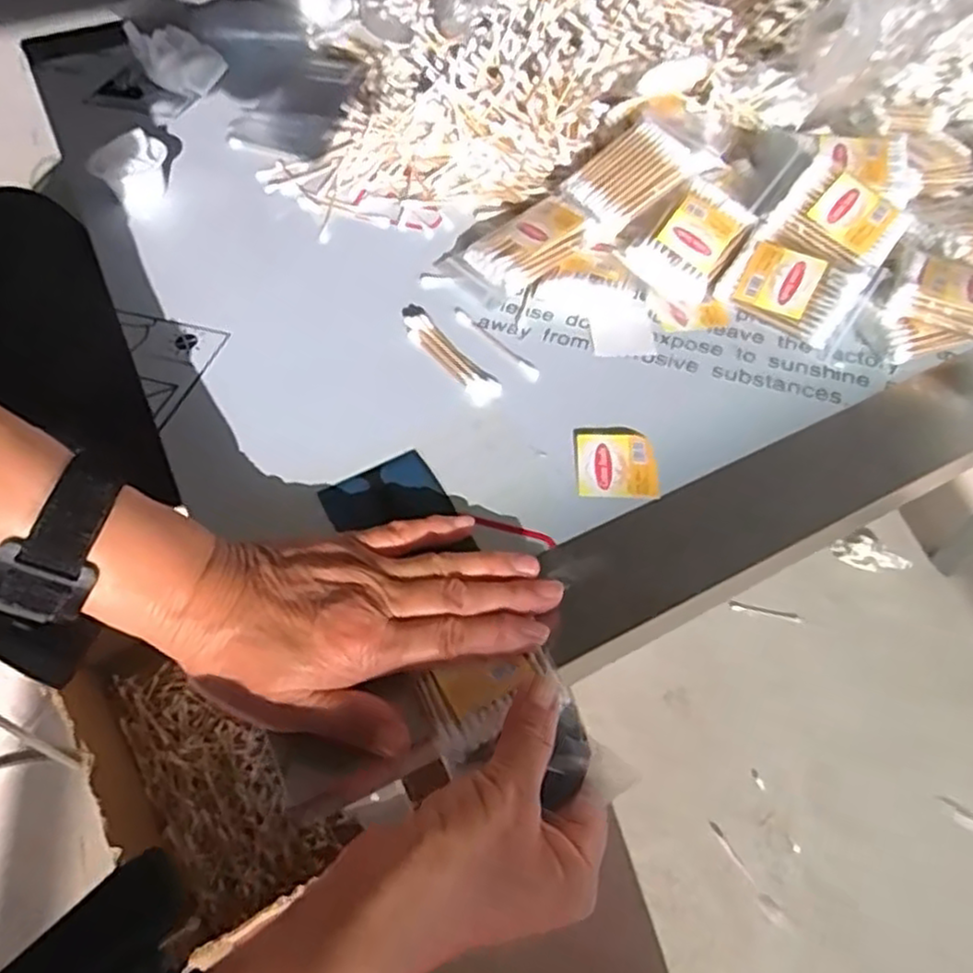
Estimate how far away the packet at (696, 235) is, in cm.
46.7
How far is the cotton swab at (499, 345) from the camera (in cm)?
45.3
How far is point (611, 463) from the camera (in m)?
0.40
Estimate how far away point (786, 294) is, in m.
0.45
